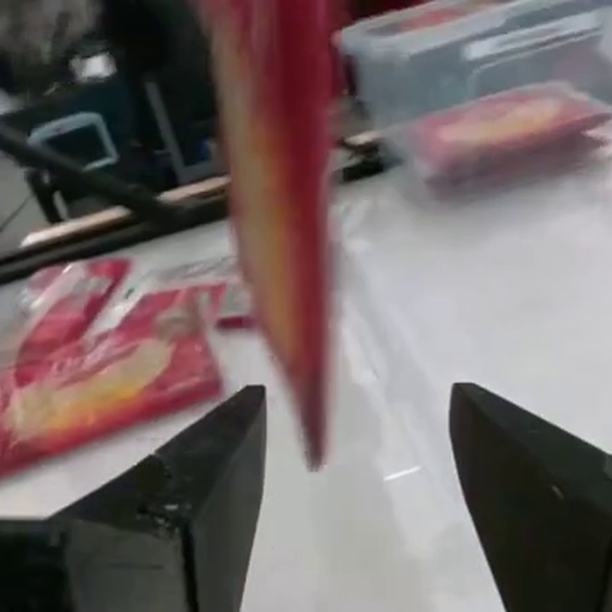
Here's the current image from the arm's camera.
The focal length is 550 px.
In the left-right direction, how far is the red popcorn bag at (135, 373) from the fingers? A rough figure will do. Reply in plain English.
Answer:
I need to move sideways to line up with the red popcorn bag at (135, 373), and the move is 0.12 m left.
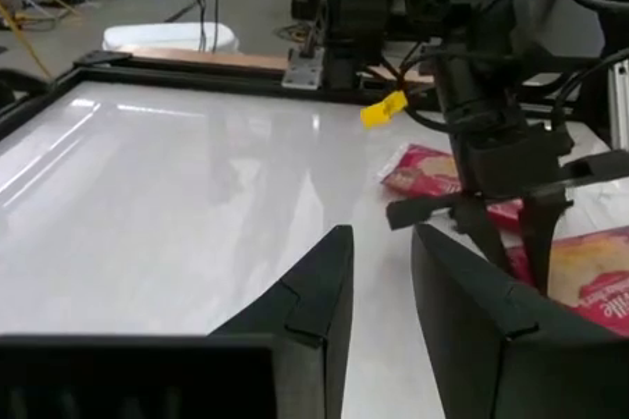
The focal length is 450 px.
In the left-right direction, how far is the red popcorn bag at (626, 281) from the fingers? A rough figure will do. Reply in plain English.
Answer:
I need to move sideways to line up with the red popcorn bag at (626, 281), and the move is 0.22 m right.
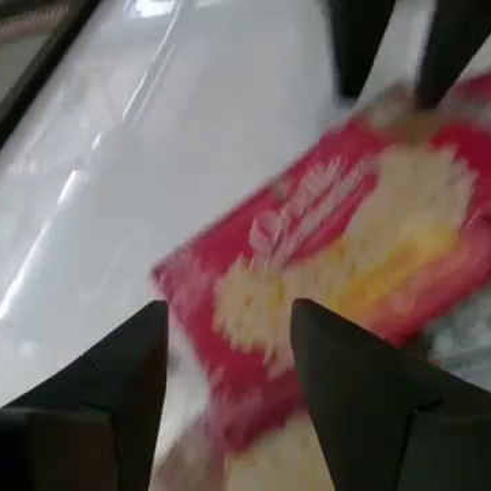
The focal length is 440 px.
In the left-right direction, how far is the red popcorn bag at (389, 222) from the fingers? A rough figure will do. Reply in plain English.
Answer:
I need to move sideways to line up with the red popcorn bag at (389, 222), and the move is 0.07 m right.
